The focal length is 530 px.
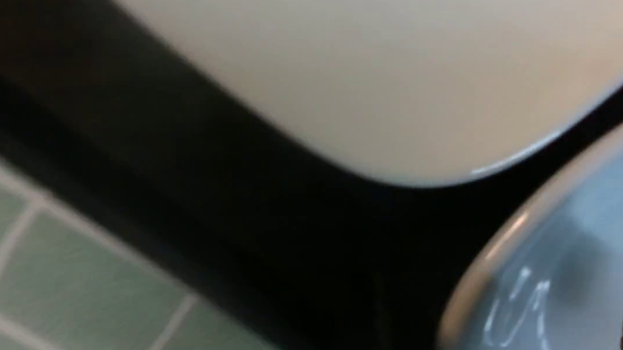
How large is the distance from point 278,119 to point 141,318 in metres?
0.07

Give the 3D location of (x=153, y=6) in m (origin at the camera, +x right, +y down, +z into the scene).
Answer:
(-0.031, -0.033, 0.103)

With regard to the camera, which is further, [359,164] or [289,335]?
[289,335]

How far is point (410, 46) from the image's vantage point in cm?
10.5

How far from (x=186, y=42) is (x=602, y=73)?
8.3 centimetres

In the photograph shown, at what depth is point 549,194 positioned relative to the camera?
0.355 ft

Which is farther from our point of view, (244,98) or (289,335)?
(289,335)

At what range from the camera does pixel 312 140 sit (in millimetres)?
104

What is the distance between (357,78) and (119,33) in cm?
5.3

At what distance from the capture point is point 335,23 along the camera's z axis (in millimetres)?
104

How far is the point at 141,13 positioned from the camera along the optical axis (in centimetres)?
10.3

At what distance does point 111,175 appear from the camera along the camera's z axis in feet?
0.41

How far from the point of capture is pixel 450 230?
126mm

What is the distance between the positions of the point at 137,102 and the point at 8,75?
1.12 inches

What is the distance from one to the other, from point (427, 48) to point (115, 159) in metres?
0.07

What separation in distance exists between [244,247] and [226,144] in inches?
1.02

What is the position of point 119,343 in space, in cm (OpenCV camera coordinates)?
(-5.0, 4.4, 13.8)

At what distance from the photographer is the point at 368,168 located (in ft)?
0.35

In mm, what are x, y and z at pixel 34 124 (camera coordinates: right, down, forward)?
(-62, -11, 120)

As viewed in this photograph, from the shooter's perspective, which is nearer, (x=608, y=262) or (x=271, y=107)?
(x=271, y=107)

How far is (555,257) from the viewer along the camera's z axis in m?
0.12
